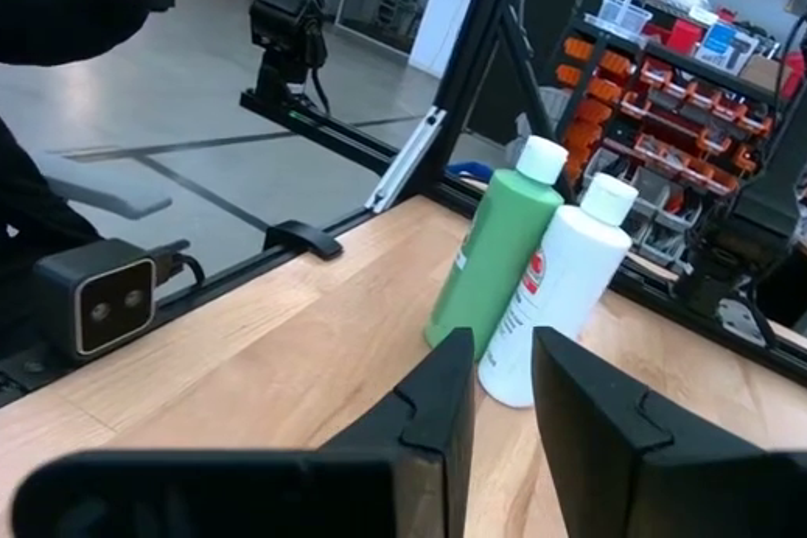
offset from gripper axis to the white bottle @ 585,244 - Right: 6.6 centimeters, then down: 3.7 centimeters.
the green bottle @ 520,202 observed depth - 31.3 centimeters.
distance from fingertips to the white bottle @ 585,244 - 19.3 centimeters.
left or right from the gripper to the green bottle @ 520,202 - Right.
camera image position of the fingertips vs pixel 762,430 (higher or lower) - Higher.
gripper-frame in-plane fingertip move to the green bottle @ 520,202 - Right: 3.2 centimeters, then down: 2.1 centimeters.
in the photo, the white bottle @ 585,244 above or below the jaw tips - Above.
